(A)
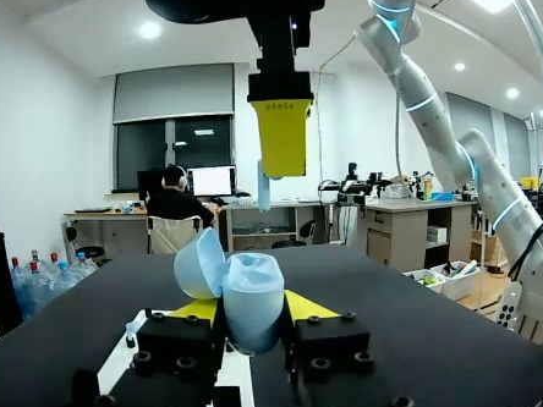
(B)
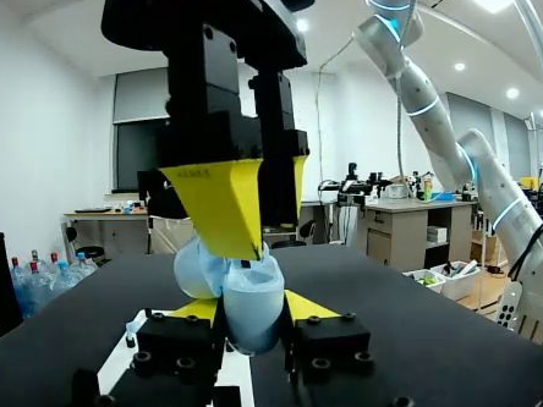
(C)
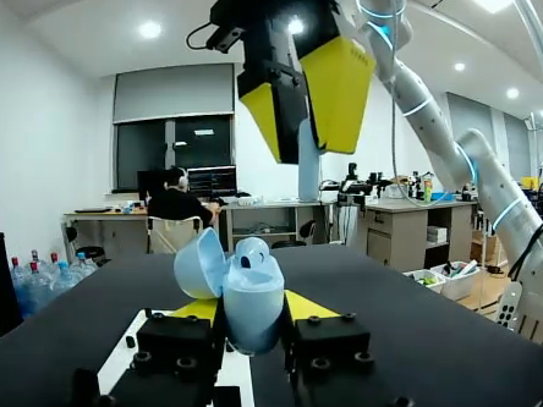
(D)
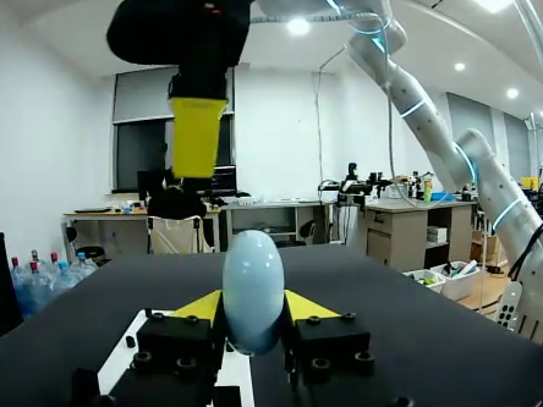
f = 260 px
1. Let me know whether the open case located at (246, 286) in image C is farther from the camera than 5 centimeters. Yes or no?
Yes.
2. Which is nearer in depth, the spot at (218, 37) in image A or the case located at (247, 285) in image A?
case located at (247, 285) in image A
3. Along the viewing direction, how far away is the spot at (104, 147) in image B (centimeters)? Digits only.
268
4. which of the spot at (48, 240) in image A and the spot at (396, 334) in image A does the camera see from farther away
spot at (48, 240) in image A
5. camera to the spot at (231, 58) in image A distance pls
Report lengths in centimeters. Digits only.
265
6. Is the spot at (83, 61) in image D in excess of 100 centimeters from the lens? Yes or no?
Yes.
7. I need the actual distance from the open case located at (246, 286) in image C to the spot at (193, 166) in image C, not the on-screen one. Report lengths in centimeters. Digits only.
306
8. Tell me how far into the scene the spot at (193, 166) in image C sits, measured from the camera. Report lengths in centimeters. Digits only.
297
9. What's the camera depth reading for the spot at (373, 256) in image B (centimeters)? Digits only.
190
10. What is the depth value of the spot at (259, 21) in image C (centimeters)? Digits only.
11
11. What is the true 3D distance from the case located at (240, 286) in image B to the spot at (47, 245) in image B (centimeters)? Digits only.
264
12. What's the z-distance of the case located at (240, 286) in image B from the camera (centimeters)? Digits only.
10
